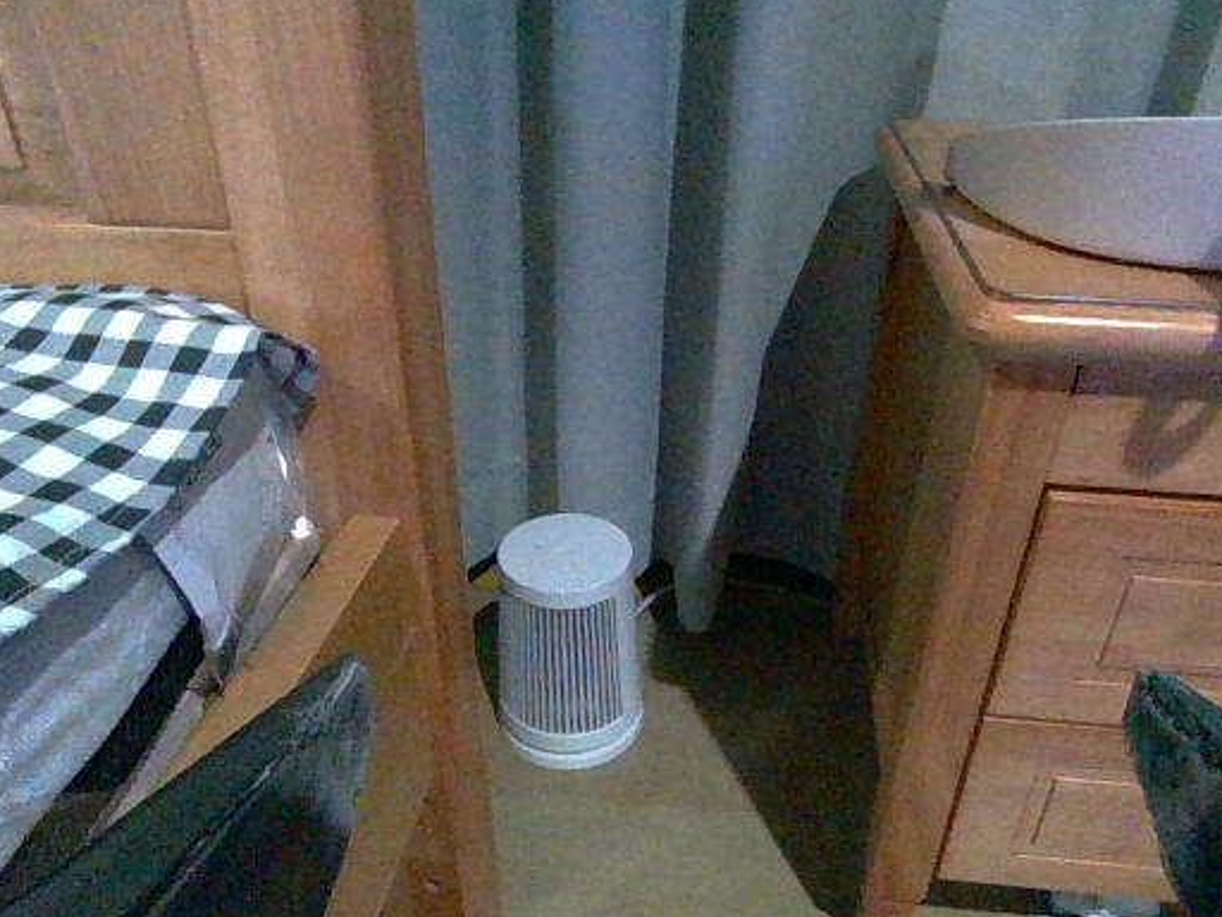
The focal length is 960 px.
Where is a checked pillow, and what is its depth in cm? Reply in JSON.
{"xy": [44, 440], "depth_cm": 28.9}
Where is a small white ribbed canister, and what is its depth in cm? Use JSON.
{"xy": [564, 672], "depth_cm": 81.6}
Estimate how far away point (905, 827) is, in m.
0.580
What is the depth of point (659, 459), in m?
0.923
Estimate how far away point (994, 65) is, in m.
0.683
